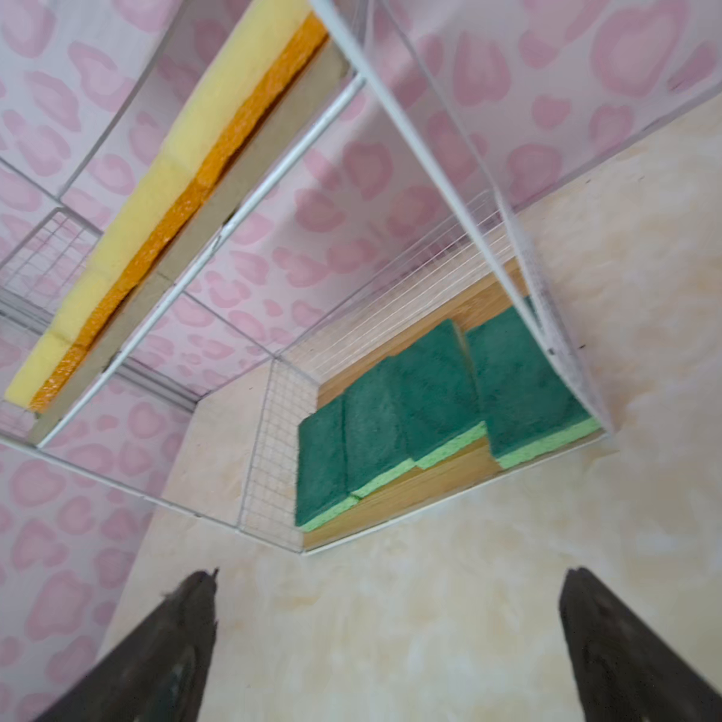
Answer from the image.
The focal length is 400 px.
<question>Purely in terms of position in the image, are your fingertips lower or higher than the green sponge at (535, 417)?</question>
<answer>lower</answer>
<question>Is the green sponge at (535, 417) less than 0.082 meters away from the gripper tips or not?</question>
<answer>no</answer>
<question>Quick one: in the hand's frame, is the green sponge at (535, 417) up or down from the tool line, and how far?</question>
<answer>down 0.063 meters</answer>
